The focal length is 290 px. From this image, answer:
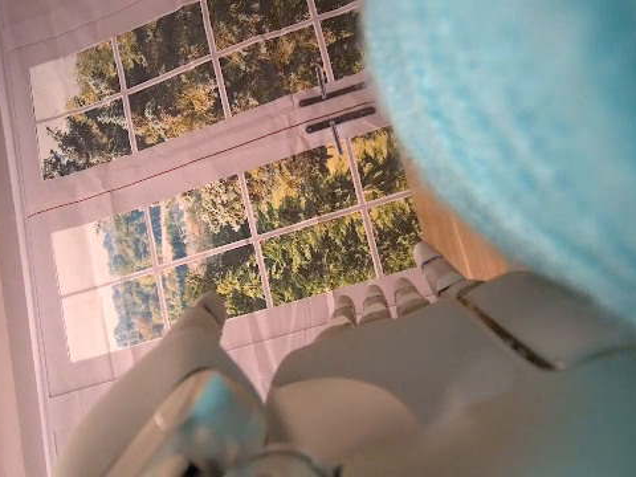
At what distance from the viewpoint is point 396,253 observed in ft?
1.64

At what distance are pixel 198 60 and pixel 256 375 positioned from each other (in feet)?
1.80

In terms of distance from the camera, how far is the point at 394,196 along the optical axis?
1.660 feet

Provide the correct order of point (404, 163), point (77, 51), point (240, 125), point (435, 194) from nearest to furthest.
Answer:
point (435, 194) → point (404, 163) → point (240, 125) → point (77, 51)

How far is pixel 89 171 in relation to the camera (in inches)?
22.89

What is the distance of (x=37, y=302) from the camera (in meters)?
0.56

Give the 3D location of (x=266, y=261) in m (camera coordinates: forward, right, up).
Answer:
(0.522, -0.090, -0.038)

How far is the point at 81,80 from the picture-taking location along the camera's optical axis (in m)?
0.61

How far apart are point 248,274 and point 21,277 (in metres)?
0.46

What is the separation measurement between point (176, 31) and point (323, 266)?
51.2cm

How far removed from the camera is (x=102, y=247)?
56.2cm

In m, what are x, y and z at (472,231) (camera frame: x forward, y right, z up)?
(0.288, 0.150, 0.006)

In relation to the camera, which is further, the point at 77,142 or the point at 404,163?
the point at 77,142

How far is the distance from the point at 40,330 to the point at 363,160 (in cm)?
67.7

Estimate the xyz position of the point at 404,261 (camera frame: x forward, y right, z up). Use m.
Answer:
(0.496, 0.146, -0.036)

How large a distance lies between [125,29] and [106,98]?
0.14 meters

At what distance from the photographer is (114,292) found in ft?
1.81

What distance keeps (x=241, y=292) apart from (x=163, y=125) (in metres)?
0.33

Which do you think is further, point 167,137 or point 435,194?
point 167,137

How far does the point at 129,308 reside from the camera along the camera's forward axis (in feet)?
1.79

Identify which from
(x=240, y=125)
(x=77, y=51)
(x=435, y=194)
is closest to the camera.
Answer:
(x=435, y=194)

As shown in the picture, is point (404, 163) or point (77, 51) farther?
point (77, 51)

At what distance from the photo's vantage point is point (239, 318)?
51.8cm
